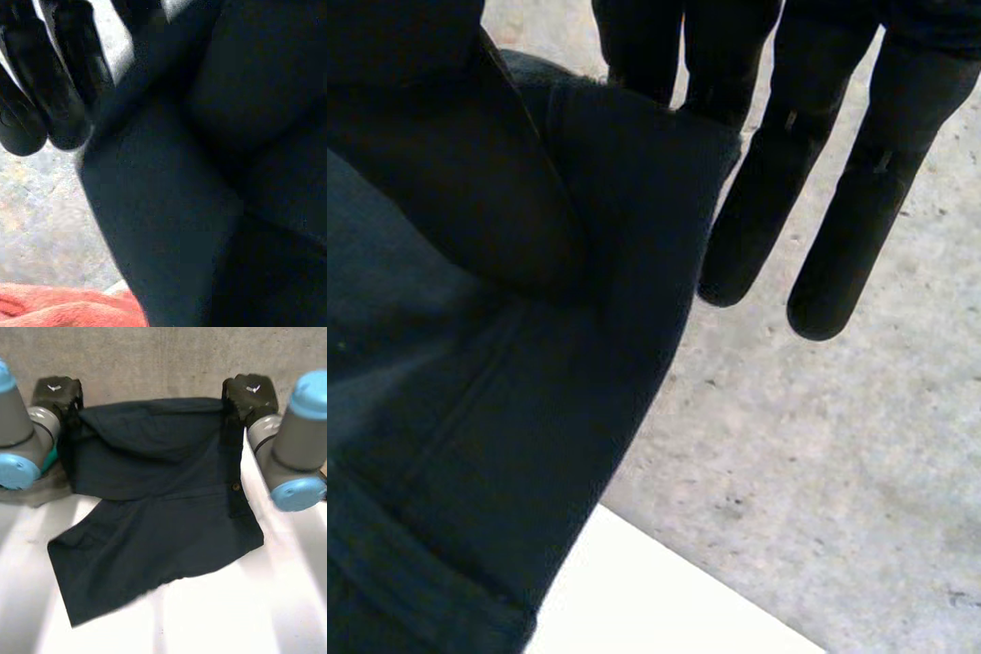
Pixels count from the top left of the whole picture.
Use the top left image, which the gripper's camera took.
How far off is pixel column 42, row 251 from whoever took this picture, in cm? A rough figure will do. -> 49 cm.
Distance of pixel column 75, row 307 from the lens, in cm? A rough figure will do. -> 30 cm.
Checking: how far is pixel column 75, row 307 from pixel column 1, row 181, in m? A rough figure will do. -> 0.23 m.
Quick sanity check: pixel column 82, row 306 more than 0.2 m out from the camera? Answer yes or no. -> Yes.
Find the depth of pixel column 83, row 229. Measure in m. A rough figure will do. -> 0.50 m.
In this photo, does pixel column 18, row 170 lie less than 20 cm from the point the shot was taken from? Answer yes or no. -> No.
